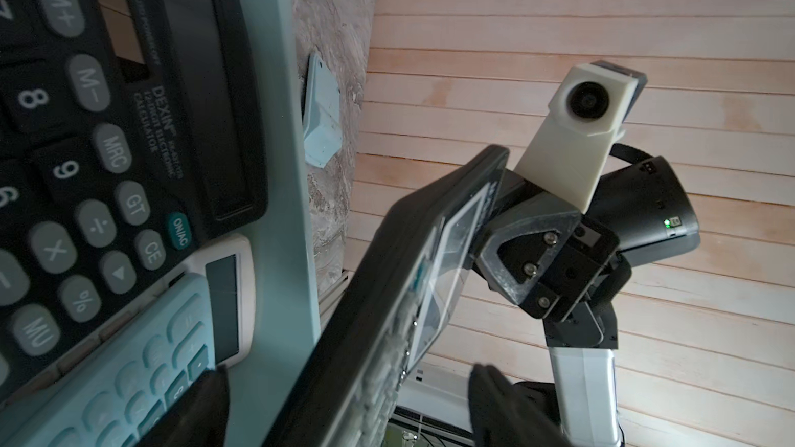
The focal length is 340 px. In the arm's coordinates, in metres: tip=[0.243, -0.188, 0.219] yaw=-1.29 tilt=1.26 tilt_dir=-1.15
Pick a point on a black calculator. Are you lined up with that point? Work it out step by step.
Black calculator: at (26, 109)
Spot straight below the gripper: (96, 307)
Offset right in the picture ≈ -0.005 m
Offset up in the picture ≈ 0.067 m
Picture right, in the arm's axes = (cos(yaw), sin(yaw)) = (cos(-1.29), sin(-1.29)) = (0.277, -0.961)
Picture up, in the arm's axes = (-sin(yaw), cos(yaw)) = (0.961, 0.277)
Move = offset right × picture right + offset up × picture up = -0.005 × (0.277, -0.961) + 0.067 × (0.961, 0.277) = (0.063, 0.023) m
New position = tip + move = (0.243, -0.188) + (0.063, 0.023) = (0.306, -0.165) m
Length of the move = √(0.063² + 0.023²) = 0.067 m
Lined up (within 0.02 m)? 0.067 ≥ 0.02, so no
